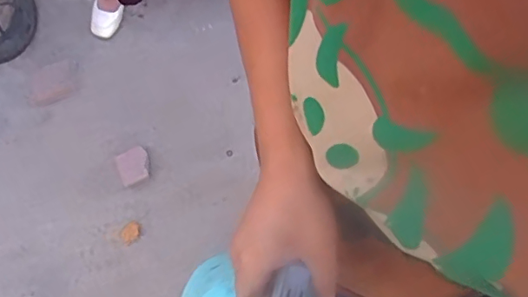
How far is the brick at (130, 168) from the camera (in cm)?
151.7
